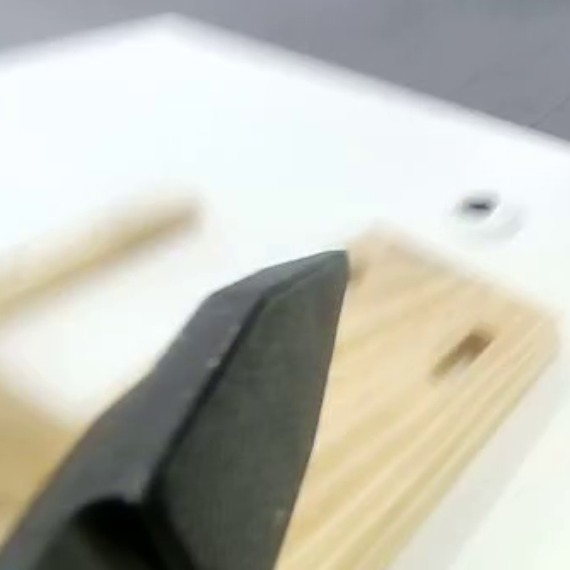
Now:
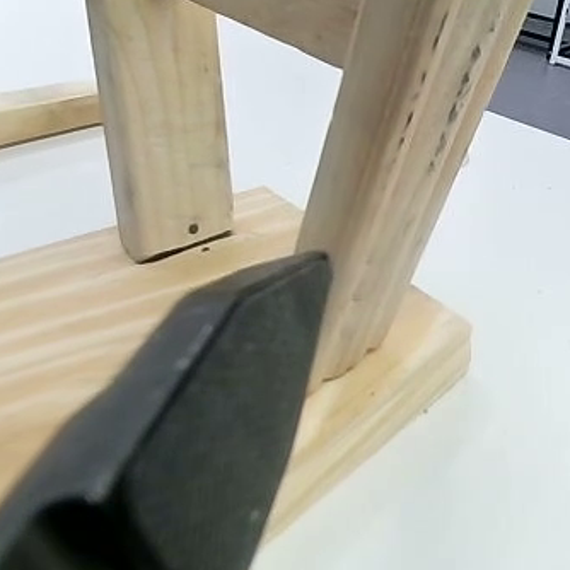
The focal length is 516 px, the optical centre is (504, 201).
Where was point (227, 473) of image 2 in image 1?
on the gripper
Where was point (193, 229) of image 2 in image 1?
hidden
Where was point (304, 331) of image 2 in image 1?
on the gripper
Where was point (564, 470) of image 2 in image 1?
out of view
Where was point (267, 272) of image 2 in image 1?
on the gripper
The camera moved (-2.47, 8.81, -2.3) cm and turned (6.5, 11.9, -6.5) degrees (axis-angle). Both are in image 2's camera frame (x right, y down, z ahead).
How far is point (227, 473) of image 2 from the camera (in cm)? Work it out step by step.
Same point in image 1: it moves with the camera, so can't triangulate
Depth ≈ 6.5 cm
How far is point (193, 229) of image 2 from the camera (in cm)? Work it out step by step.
Same point in image 1: hidden, so can't triangulate
Depth ≈ 21.0 cm
